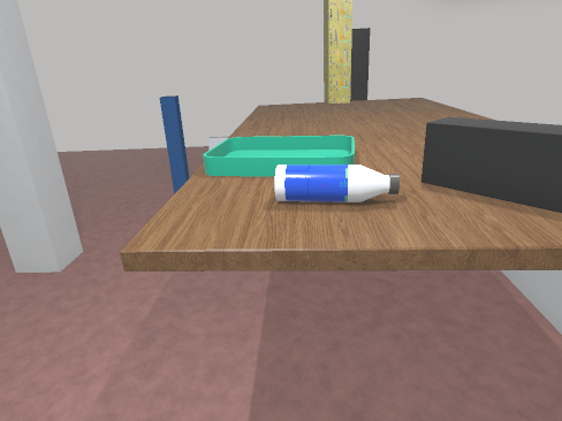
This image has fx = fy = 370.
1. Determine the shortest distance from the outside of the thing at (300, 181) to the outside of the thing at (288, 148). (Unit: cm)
9.4
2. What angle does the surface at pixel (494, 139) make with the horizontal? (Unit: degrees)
90
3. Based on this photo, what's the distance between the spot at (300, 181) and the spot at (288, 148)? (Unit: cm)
35.7
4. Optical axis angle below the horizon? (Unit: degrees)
22
